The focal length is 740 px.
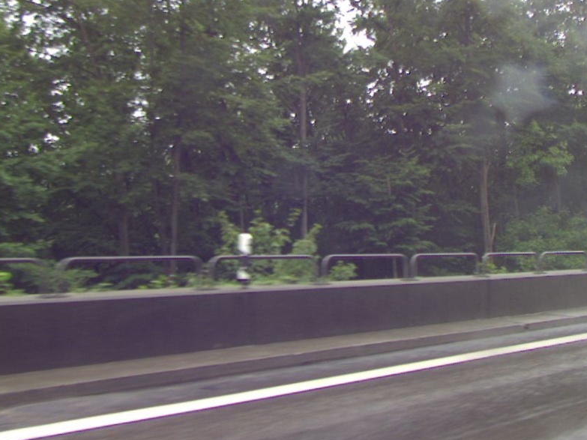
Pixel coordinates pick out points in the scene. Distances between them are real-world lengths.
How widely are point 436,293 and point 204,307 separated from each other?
4.62 metres

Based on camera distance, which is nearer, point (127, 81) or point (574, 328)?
point (574, 328)

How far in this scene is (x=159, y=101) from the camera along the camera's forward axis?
22.8 meters

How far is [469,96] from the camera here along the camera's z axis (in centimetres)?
3787

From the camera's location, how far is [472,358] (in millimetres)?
9242

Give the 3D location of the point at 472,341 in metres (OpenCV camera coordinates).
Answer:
(2.57, 1.69, 10.86)

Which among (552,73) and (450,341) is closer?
(450,341)

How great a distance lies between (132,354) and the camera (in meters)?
8.11

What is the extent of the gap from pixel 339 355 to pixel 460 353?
1.67 metres

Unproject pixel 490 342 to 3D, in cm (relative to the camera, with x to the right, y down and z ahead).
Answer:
(284, 171, 1091)

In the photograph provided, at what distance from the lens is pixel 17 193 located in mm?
21644

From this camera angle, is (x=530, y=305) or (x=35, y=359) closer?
(x=35, y=359)

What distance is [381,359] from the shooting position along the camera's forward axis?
30.5ft

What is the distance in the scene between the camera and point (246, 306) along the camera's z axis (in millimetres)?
9308

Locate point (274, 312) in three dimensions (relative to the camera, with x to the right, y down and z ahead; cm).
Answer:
(-26, 115, 961)

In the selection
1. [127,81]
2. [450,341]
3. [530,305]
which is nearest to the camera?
[450,341]

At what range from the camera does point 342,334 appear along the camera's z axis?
10133 millimetres

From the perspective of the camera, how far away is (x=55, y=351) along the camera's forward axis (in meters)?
7.54

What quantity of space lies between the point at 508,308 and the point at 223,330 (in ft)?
21.2

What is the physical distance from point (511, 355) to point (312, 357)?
8.40 ft

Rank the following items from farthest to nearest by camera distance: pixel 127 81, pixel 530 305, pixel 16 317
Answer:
pixel 127 81 > pixel 530 305 > pixel 16 317

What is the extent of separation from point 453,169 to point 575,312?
27611 millimetres

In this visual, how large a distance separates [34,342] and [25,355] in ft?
0.50
